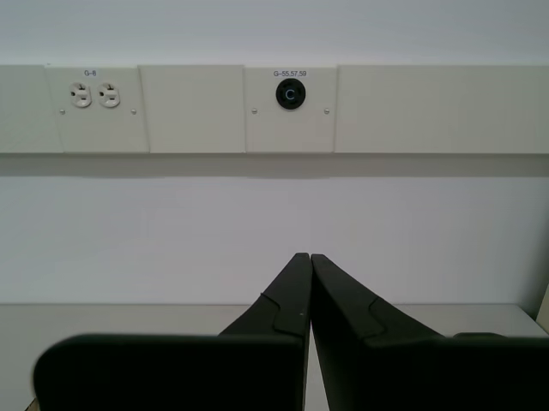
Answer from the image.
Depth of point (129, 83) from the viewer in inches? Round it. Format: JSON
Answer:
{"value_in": 18}
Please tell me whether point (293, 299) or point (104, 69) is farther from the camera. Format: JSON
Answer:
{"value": "point (104, 69)"}
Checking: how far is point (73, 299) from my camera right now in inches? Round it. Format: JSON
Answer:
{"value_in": 26}
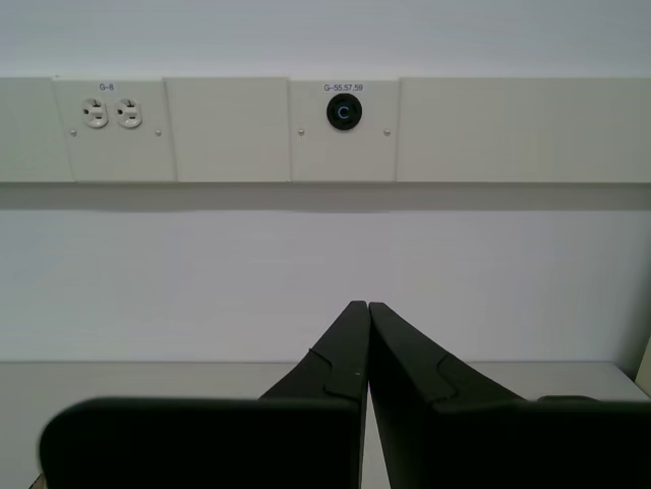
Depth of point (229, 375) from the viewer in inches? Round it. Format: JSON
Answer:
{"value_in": 25}
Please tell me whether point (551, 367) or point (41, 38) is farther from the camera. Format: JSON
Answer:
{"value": "point (551, 367)"}
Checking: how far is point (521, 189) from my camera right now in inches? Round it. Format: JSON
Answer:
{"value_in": 22}
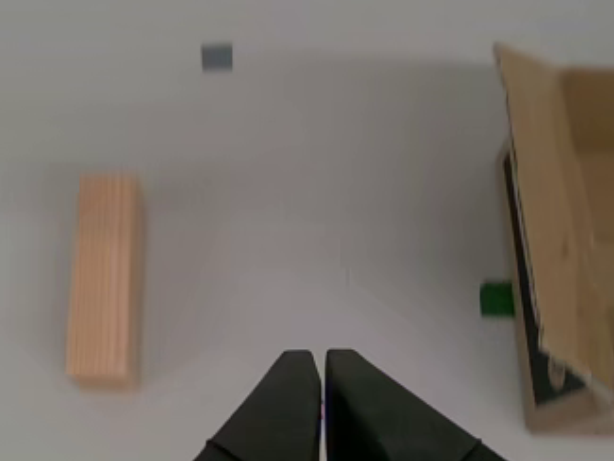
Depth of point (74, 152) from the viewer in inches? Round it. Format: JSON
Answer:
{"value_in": 20}
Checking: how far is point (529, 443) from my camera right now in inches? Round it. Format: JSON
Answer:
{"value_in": 18}
